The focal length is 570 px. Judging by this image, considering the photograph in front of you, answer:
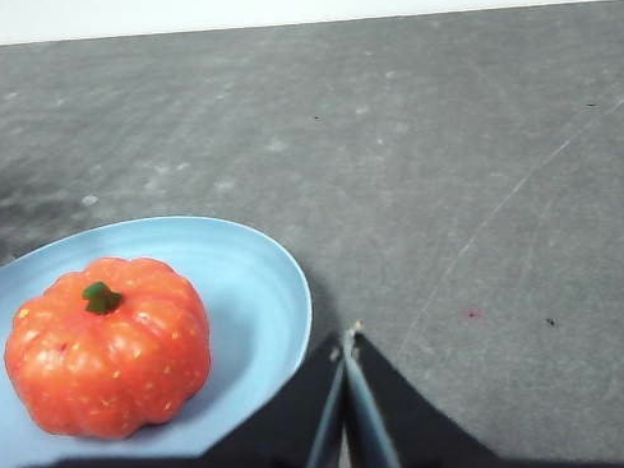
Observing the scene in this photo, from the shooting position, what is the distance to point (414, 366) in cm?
26.6

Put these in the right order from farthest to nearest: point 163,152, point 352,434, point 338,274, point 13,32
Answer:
point 13,32 → point 163,152 → point 338,274 → point 352,434

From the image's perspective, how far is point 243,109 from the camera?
1.790 ft

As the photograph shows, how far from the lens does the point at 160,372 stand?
0.23 metres

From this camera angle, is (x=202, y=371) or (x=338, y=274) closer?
(x=202, y=371)

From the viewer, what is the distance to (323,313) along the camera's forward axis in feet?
1.00

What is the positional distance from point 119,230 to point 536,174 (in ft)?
0.89

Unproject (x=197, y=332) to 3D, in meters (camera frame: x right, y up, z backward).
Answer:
(-0.049, -0.042, -0.250)

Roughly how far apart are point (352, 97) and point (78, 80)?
340 millimetres

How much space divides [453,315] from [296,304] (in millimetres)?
80

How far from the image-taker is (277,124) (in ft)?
1.66

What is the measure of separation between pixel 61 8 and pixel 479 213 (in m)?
0.71

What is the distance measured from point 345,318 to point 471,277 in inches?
2.86

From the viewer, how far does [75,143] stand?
0.53 m

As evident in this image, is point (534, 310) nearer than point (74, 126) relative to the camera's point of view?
Yes

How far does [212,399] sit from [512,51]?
0.47 metres

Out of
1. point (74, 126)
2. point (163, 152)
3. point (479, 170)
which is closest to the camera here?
point (479, 170)

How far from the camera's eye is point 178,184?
1.451ft

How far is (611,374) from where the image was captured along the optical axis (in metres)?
0.24

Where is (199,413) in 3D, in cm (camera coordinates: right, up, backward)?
(-5.0, -8.1, -26.3)

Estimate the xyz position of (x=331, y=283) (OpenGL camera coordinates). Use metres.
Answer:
(0.011, -0.028, -0.323)

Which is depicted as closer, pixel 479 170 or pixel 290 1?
pixel 479 170

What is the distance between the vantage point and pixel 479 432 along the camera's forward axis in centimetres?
23.3
